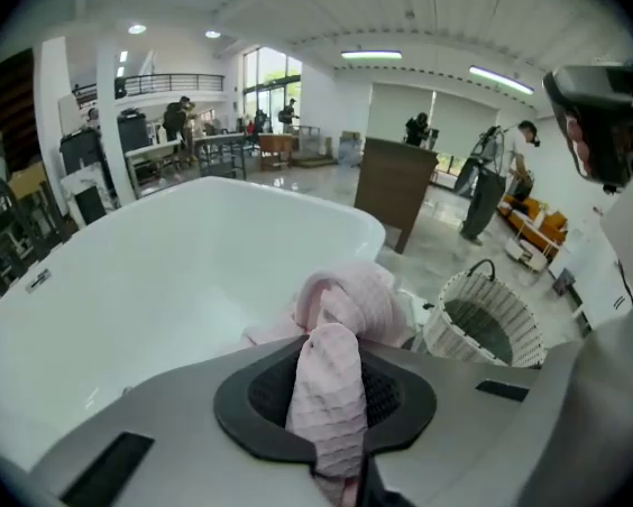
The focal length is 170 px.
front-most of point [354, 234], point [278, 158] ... Point [354, 234].
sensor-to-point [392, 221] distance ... 1191 mm.
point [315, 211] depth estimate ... 405 mm.
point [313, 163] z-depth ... 4084 mm.
